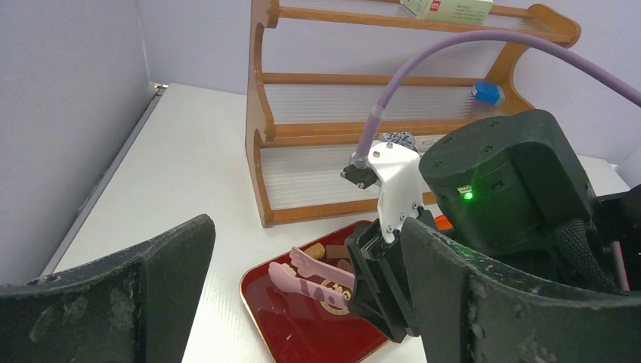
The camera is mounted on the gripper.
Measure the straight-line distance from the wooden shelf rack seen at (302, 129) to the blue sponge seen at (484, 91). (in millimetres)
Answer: 370 mm
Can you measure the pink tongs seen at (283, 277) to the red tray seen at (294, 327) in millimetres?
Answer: 63 mm
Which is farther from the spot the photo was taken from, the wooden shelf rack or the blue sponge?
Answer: the blue sponge
